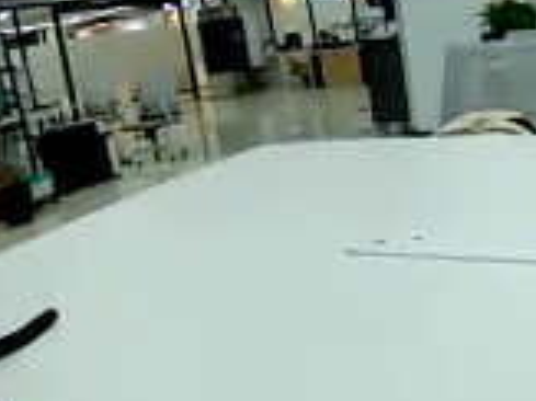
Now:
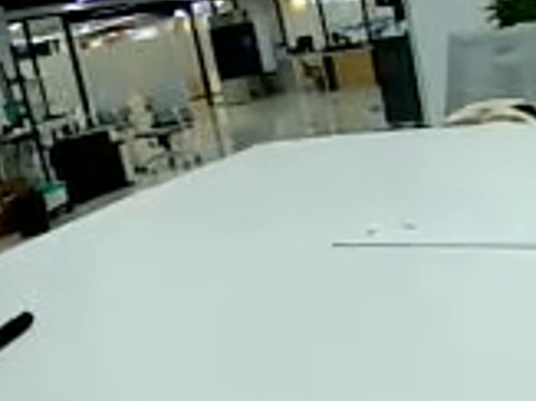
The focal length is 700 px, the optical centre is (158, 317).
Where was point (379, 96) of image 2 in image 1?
[367, 97]
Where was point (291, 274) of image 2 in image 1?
[306, 279]
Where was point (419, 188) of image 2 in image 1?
[422, 199]
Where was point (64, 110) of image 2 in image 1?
[50, 100]
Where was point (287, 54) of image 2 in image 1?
[275, 50]
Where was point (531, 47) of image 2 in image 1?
[523, 57]
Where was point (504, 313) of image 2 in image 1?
[511, 324]
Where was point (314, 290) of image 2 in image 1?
[330, 296]
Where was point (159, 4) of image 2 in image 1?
out of view
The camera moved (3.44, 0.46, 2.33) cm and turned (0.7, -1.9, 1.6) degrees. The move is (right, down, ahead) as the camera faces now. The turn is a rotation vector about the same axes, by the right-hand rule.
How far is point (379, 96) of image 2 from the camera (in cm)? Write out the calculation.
Same point in image 1: (367, 97)
Lens distortion: too large to triangulate
Estimated depth ~ 518.1 cm
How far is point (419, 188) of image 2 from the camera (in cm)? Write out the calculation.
Same point in image 1: (422, 199)
Lens distortion: too large to triangulate
Estimated depth ~ 67.3 cm
